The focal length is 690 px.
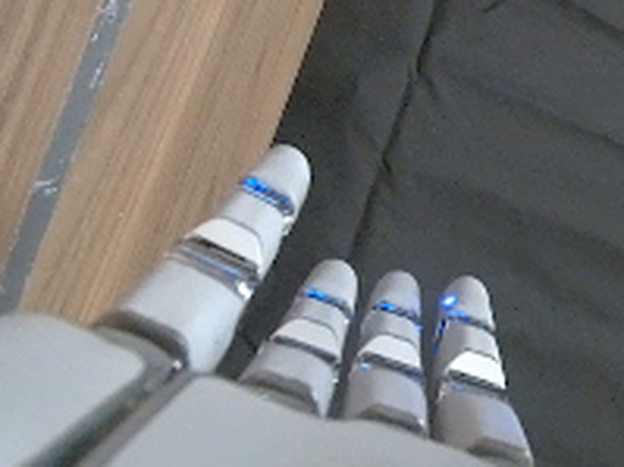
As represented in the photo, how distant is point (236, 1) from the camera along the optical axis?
37.6cm

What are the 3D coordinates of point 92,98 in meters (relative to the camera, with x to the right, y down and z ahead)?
(-0.073, -0.045, 0.286)

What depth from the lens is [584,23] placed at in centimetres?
59.9

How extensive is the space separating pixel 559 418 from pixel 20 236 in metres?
0.49

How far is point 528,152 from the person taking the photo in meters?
0.60

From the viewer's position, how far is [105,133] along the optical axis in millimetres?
303

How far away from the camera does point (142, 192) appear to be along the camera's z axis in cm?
35.6

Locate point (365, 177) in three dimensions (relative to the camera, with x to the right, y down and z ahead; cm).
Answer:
(5.0, -4.5, 60.8)

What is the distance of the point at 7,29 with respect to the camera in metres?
0.23

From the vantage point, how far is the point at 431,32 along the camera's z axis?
60.3 cm

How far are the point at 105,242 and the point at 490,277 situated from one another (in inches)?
14.39

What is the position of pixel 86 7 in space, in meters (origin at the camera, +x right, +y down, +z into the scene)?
(-0.068, -0.068, 0.261)

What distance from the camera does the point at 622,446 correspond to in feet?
2.00

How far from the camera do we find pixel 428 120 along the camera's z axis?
60.5 centimetres
